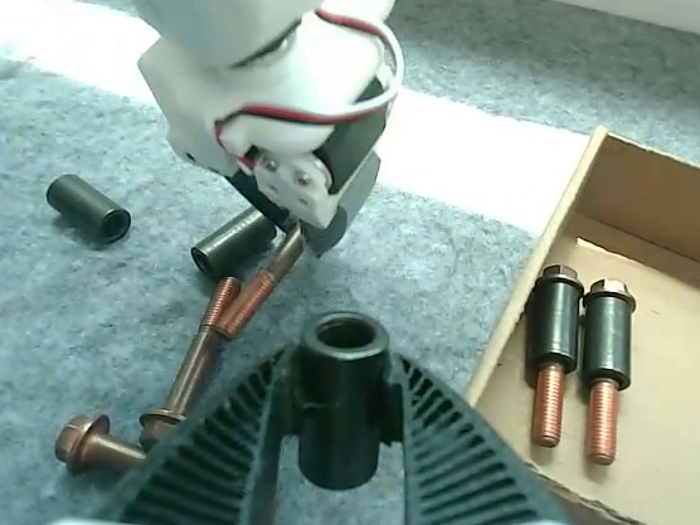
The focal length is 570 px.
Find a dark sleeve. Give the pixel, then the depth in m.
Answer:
[338, 395], 0.113 m

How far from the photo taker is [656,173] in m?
0.242

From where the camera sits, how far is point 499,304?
0.804ft

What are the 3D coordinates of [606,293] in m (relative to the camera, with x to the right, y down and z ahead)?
(0.104, 0.013, 0.227)

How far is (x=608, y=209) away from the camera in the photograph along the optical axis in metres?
0.267

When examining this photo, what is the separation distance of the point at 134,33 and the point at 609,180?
28.8 cm

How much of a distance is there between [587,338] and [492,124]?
0.481 feet

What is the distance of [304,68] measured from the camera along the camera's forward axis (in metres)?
0.156

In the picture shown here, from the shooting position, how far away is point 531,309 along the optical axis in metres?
0.235

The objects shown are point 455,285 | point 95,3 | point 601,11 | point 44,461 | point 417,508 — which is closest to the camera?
point 417,508

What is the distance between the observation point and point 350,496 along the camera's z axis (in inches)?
7.72

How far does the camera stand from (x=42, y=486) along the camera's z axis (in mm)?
195

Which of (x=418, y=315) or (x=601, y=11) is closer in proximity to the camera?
(x=418, y=315)

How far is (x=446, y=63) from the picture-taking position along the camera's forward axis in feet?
1.153

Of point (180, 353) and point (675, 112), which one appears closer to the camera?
point (180, 353)

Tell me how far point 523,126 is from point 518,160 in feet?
0.097

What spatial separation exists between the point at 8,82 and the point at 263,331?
216 millimetres

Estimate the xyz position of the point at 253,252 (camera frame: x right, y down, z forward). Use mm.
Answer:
(-42, -4, 248)
